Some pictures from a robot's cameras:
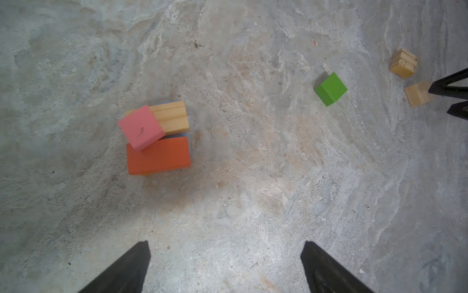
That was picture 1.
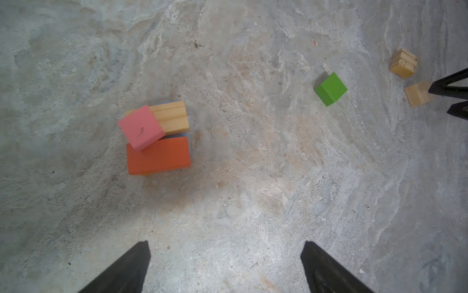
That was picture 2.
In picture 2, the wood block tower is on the left.
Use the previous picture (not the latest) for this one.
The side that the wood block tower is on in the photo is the left.
